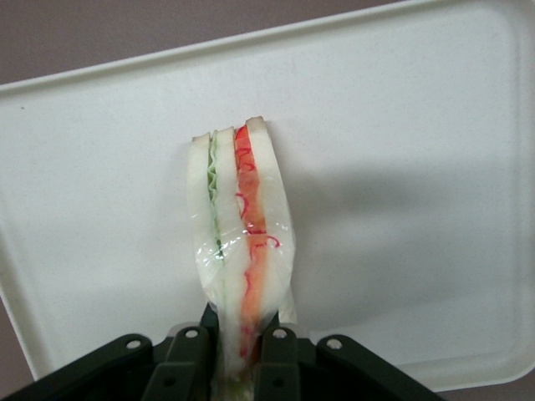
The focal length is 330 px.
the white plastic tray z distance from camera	20.9 cm
